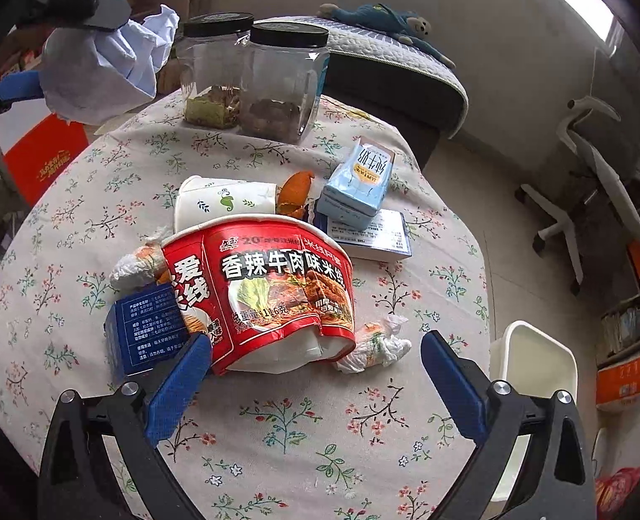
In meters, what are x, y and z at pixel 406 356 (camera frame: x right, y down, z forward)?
(0.074, 0.083, 0.203)

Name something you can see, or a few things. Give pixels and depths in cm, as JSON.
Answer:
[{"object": "milk carton", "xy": [357, 182], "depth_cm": 22.8}, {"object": "tissue wad", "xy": [376, 346], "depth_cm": 18.2}, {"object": "flowered table", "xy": [276, 429], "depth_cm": 15.3}, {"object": "booklet", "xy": [376, 237], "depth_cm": 24.0}, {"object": "paper cup", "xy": [221, 199], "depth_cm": 18.7}, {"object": "crushed red noodle cup", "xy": [272, 295], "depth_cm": 13.2}]

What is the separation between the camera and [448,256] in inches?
10.75

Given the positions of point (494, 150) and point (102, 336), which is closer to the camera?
point (102, 336)

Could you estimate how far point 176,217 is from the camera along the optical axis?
0.174 metres

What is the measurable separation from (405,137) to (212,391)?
2.063 ft

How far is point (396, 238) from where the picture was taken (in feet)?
0.805

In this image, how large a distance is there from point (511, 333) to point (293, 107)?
385 mm

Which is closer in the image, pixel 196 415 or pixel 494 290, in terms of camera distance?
pixel 196 415

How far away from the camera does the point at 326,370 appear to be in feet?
0.611

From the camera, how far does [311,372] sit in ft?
0.601

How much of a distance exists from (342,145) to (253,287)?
10.83 inches

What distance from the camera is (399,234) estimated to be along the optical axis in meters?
0.249

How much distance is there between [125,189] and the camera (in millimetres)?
231

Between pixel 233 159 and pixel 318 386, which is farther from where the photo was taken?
pixel 233 159

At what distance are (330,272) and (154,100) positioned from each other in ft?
4.072

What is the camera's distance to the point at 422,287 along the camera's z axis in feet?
0.800

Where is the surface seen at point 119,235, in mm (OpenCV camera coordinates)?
(-202, -25, 202)
